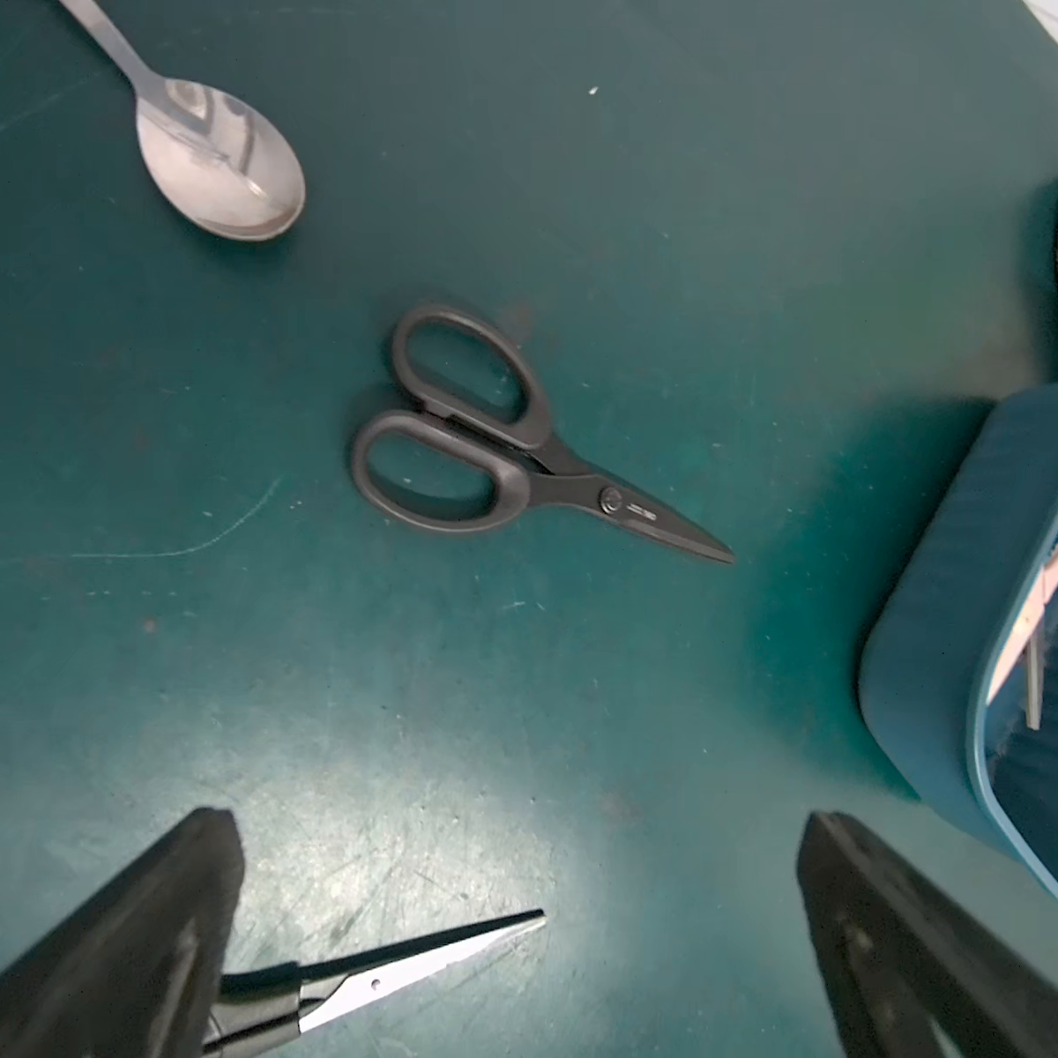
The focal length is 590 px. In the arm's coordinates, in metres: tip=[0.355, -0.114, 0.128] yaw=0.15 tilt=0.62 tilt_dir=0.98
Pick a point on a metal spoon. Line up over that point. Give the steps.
Metal spoon: at (225, 175)
Spot straight below the gripper: (373, 664)
Offset right in the picture ≈ -0.042 m
Offset up in the picture ≈ 0.137 m
Picture right, in the arm's axes = (cos(yaw), sin(yaw)) = (cos(0.15), sin(0.15)) = (0.989, 0.149)
Picture up, in the arm's axes = (-sin(yaw), cos(yaw)) = (-0.149, 0.989)
Move = offset right × picture right + offset up × picture up = -0.042 × (0.989, 0.149) + 0.137 × (-0.149, 0.989) = (-0.062, 0.129) m
New position = tip + move = (0.355, -0.114) + (-0.062, 0.129) = (0.293, 0.015) m
Distance to move = √((-0.062)² + 0.129²) = 0.143 m
Lined up already (within 0.02 m)? 0.143 ≥ 0.02, so no
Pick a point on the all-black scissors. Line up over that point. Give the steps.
All-black scissors: at (564, 467)
Spot straight below the gripper: (373, 664)
Offset right in the picture ≈ 0.071 m
Offset up in the picture ≈ 0.063 m
Picture right, in the arm's axes = (cos(yaw), sin(yaw)) = (cos(0.15), sin(0.15)) = (0.989, 0.149)
Picture up, in the arm's axes = (-sin(yaw), cos(yaw)) = (-0.149, 0.989)
Move = offset right × picture right + offset up × picture up = 0.071 × (0.989, 0.149) + 0.063 × (-0.149, 0.989) = (0.061, 0.073) m
New position = tip + move = (0.355, -0.114) + (0.061, 0.073) = (0.416, -0.041) m
Distance to move = √(0.061² + 0.073²) = 0.095 m
Lined up already (within 0.02 m)? 0.095 ≥ 0.02, so no
